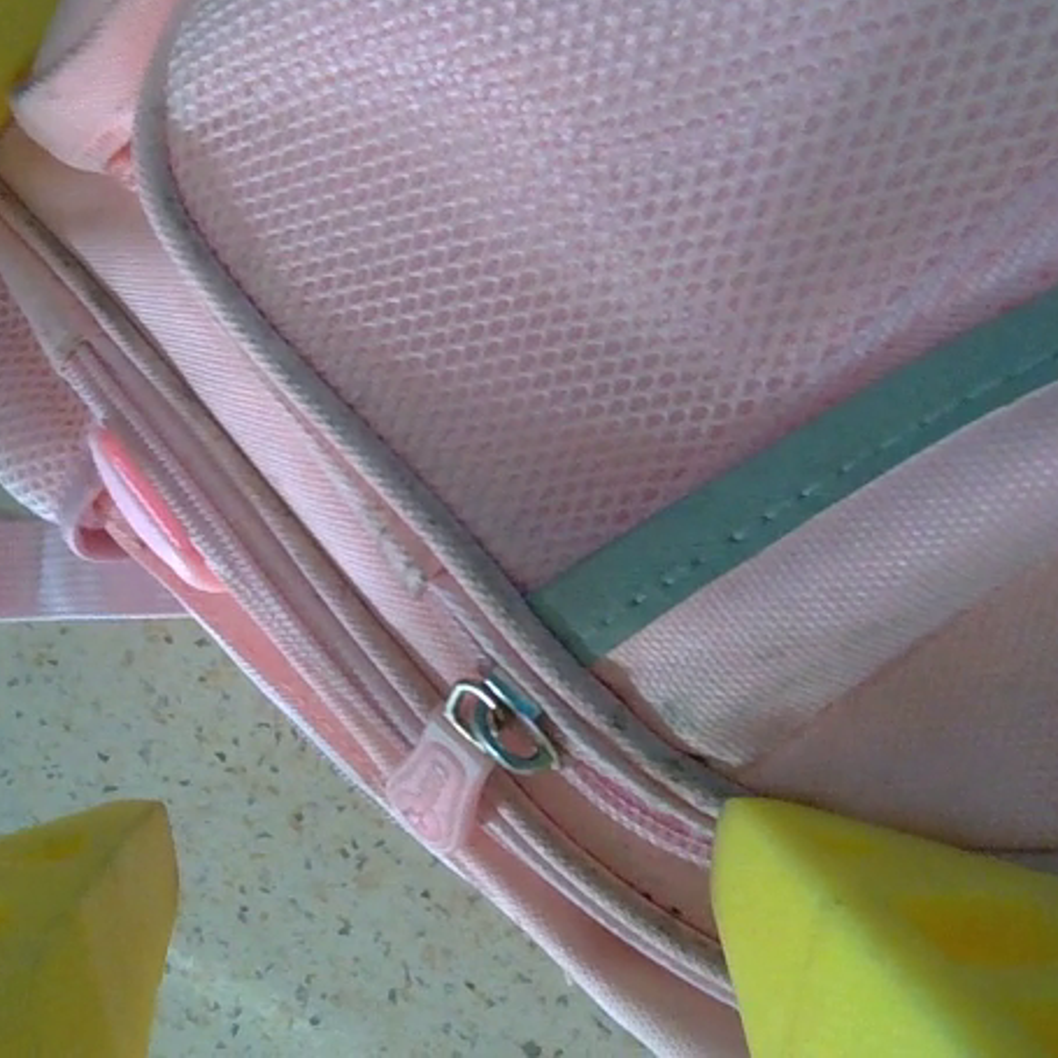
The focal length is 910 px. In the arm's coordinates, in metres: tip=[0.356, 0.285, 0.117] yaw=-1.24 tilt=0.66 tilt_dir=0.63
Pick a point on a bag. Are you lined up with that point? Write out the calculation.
Bag: pixel (461, 308)
Where the gripper would land if lowered vertically: (478, 816)
Gap right in the picture ≈ 0.005 m
Gap up in the picture ≈ 0.053 m
Picture right, in the arm's axes = (cos(yaw), sin(yaw)) = (cos(-1.24), sin(-1.24)) = (0.325, -0.946)
Picture up, in the arm's axes = (-sin(yaw), cos(yaw)) = (0.946, 0.325)
Move = gap right × picture right + gap up × picture up = 0.005 × (0.325, -0.946) + 0.053 × (0.946, 0.325) = (0.052, 0.012) m
Target = tip + move = (0.356, 0.285) + (0.052, 0.012) = (0.408, 0.297) m
Distance to move = √(0.052² + 0.012²) = 0.053 m
Lined up (within 0.02 m)? 0.053 ≥ 0.02, so no
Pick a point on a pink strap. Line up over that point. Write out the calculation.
Pink strap: pixel (12, 568)
Where the gripper would land if lowered vertically: (478, 816)
Gap right in the picture ≈ -0.134 m
Gap up in the picture ≈ 0.043 m
Picture right, in the arm's axes = (cos(yaw), sin(yaw)) = (cos(-1.24), sin(-1.24)) = (0.325, -0.946)
Picture up, in the arm's axes = (-sin(yaw), cos(yaw)) = (0.946, 0.325)
Move = gap right × picture right + gap up × picture up = -0.134 × (0.325, -0.946) + 0.043 × (0.946, 0.325) = (-0.003, 0.141) m
Target = tip + move = (0.356, 0.285) + (-0.003, 0.141) = (0.353, 0.426) m
Distance to move = √((-0.003)² + 0.141²) = 0.141 m
Lined up to begin with (within 0.02 m)? 0.141 ≥ 0.02, so no
